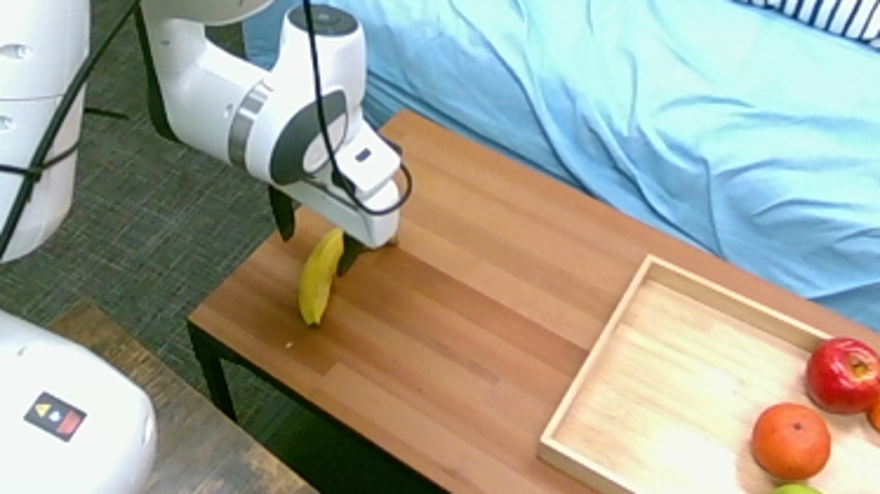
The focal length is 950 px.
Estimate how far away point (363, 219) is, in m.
1.020
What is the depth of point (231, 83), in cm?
87.4
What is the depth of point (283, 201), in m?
1.112
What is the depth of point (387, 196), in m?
1.003
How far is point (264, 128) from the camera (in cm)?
85.6
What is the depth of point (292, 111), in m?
0.855
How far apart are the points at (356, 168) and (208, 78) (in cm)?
18.7
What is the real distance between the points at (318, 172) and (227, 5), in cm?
24.0
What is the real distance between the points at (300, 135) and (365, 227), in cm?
20.4
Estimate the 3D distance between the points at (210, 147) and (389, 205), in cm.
21.7
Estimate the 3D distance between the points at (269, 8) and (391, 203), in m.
0.371
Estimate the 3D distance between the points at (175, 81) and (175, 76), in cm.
0.8
